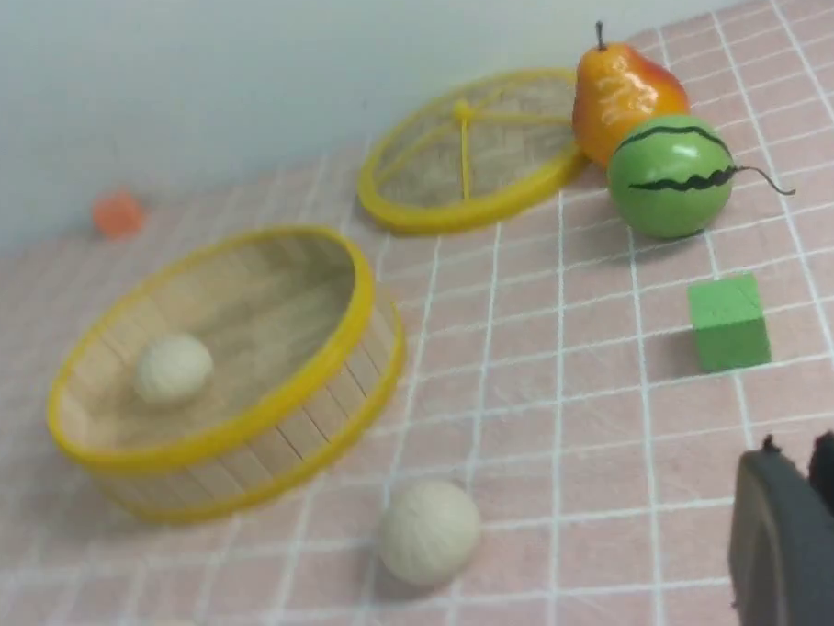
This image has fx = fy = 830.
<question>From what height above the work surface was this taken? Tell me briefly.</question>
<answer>It's 34.8 centimetres up.</answer>
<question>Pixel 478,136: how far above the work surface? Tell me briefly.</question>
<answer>It's 2.8 centimetres up.</answer>
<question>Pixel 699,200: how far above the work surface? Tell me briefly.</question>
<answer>It's 3.7 centimetres up.</answer>
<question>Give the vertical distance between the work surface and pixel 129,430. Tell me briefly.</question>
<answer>It's 3.6 centimetres up.</answer>
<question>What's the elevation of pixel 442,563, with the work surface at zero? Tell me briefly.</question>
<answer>It's 2.0 centimetres up.</answer>
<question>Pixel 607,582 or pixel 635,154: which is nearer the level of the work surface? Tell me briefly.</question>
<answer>Pixel 607,582 is lower.</answer>
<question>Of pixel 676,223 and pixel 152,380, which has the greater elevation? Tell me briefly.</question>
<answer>It's pixel 152,380.</answer>
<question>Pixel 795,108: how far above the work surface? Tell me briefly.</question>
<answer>It's 0.0 centimetres up.</answer>
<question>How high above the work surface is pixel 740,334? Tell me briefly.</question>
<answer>It's 2.3 centimetres up.</answer>
